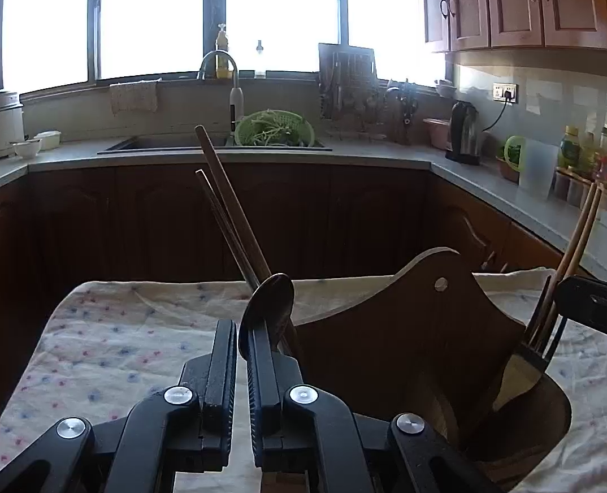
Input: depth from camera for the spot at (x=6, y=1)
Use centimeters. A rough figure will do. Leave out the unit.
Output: 107
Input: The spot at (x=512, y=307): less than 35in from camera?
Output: yes
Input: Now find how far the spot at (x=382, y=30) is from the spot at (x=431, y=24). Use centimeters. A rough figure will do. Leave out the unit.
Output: 30
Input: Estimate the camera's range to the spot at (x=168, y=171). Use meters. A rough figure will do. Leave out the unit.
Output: 1.03
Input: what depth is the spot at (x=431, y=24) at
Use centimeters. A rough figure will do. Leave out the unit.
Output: 139
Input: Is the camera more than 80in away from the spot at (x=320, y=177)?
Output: no
